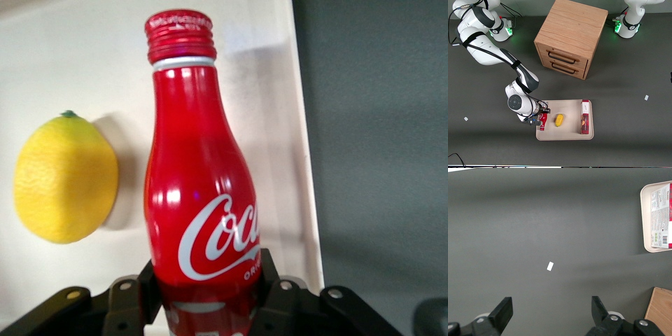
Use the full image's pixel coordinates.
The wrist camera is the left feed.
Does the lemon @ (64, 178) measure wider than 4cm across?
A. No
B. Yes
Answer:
B. Yes
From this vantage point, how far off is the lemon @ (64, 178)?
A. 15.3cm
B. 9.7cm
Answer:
A. 15.3cm
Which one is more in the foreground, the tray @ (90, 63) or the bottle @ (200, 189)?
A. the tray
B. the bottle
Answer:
B. the bottle
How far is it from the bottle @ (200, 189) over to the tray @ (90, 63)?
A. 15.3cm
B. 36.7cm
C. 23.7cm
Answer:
A. 15.3cm
